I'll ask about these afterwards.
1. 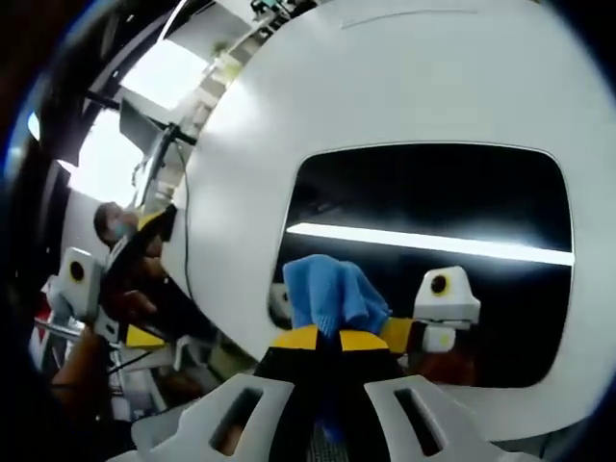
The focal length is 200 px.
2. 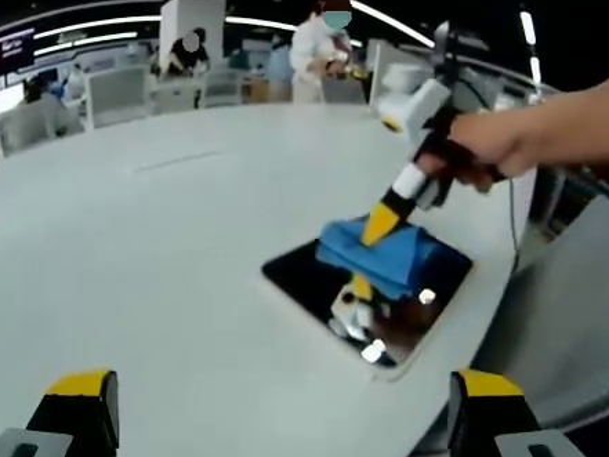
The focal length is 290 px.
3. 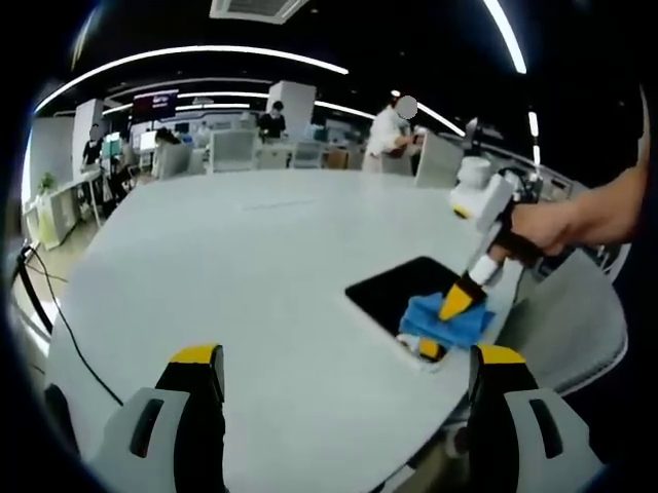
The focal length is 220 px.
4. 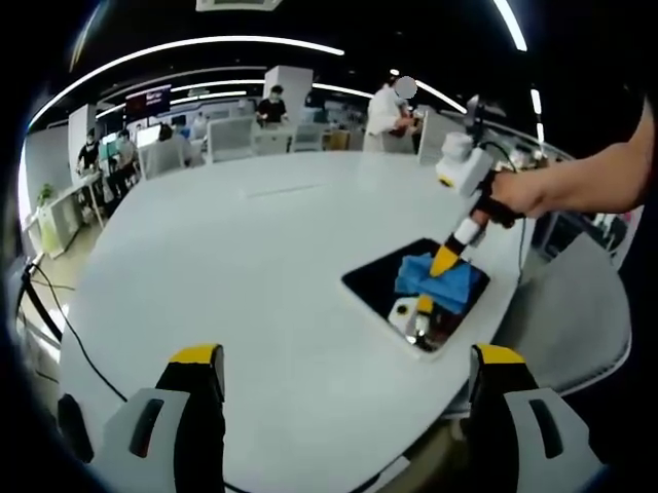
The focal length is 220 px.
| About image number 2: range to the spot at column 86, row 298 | 216 mm |
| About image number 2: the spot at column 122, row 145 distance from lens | 645 mm |
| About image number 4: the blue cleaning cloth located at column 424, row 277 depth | 293 mm |
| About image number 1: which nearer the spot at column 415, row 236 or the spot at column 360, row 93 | the spot at column 415, row 236 |
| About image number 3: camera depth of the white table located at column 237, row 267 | 312 mm |
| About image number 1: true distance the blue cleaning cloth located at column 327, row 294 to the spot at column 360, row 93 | 199 mm |
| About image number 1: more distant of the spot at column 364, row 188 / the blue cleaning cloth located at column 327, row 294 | the spot at column 364, row 188 |
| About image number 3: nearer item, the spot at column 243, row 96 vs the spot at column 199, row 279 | the spot at column 199, row 279 |
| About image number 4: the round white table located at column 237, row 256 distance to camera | 318 mm |
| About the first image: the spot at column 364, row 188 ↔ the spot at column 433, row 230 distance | 59 mm |
